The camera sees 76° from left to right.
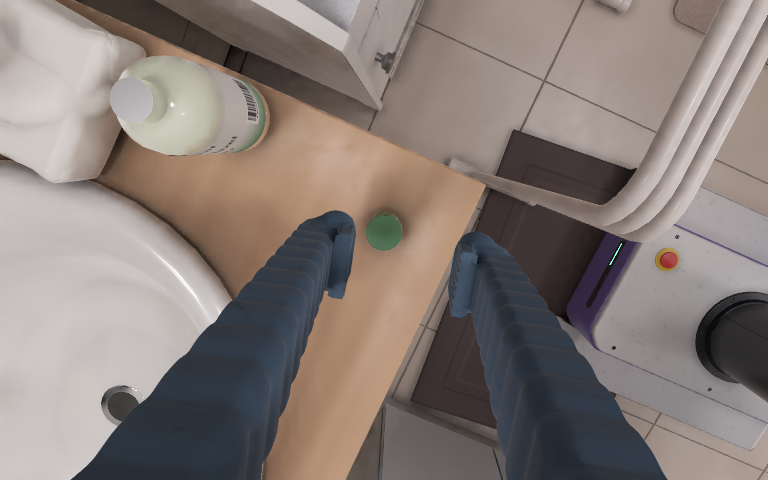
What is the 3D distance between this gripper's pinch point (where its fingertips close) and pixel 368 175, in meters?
0.112

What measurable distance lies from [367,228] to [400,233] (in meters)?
0.026

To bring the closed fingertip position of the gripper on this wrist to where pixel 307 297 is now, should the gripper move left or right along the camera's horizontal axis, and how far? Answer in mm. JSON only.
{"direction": "left", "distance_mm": 39}

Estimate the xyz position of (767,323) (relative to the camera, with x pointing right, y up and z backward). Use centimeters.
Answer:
(69.7, -15.2, -89.6)

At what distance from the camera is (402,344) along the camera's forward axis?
1.372 ft

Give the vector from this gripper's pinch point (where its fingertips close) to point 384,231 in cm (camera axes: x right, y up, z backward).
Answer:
(-1.1, 2.0, -7.7)

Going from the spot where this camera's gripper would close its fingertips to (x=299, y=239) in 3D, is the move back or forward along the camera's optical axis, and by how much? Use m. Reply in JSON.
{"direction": "back", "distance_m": 0.058}

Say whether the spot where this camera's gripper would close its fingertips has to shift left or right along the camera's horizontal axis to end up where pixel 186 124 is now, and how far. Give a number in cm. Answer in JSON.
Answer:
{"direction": "left", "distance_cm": 11.4}

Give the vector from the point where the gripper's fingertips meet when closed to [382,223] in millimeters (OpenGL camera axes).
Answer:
(-12, 26, -76)

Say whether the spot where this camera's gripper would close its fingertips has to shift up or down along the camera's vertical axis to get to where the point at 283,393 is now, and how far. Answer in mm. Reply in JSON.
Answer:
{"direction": "down", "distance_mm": 31}

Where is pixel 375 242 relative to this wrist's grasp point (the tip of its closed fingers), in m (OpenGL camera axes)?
(-0.018, 0.011, -0.079)

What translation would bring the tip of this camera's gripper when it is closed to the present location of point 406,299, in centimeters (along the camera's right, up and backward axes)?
(0.8, -3.6, -10.8)

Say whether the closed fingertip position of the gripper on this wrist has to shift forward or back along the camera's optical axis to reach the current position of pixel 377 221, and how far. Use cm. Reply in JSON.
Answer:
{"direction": "forward", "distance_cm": 7.5}

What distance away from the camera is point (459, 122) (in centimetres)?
117.6

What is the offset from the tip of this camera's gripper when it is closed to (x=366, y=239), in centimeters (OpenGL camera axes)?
(-2.5, 1.4, -9.9)

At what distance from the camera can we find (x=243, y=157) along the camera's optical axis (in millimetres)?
392

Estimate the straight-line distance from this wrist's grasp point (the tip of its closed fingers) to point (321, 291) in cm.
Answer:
7.5

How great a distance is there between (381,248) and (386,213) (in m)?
0.028

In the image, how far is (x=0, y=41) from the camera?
32.0 centimetres

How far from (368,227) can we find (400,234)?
0.025 meters
